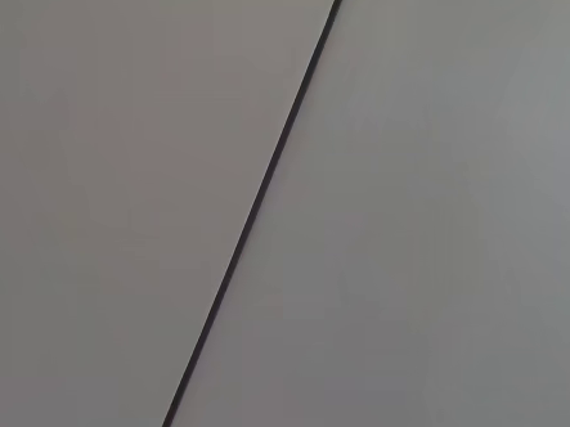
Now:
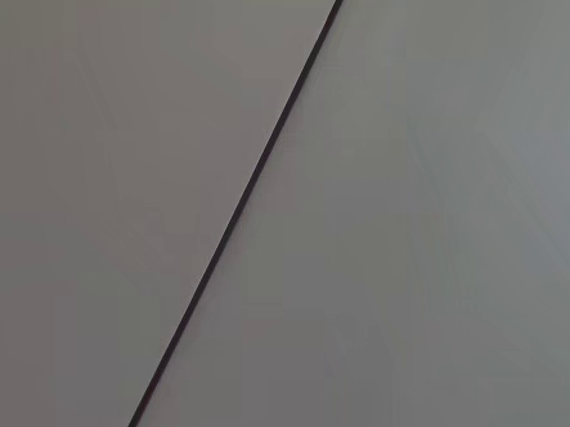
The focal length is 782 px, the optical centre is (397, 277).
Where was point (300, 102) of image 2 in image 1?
[307, 101]
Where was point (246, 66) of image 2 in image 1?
[247, 67]
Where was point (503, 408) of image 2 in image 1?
[542, 409]
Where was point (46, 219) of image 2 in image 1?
[48, 245]
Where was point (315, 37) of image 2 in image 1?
[318, 31]
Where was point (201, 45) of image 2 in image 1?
[198, 48]
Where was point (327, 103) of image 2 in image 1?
[335, 100]
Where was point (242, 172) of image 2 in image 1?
[251, 180]
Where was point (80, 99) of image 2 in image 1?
[75, 115]
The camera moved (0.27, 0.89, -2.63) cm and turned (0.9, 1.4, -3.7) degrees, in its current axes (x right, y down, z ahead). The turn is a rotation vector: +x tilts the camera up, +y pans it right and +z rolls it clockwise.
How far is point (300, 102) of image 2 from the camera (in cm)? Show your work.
In image 1: (307, 101)
Lens distortion: small
With the camera's turn undone = (307, 101) rotated by (-0.9, -1.4, 3.7) degrees = (299, 107)
Disparity in y = 107 − 102 = 5 px, too small to triangulate
Estimated depth ≈ 47.7 cm
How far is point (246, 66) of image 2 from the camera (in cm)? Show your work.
In image 1: (247, 67)
Lens distortion: small
With the camera's turn undone = (247, 67) rotated by (-0.9, -1.4, 3.7) degrees = (241, 69)
Disparity in x = 241 − 246 = -5 px, too small to triangulate
Estimated depth ≈ 46.4 cm
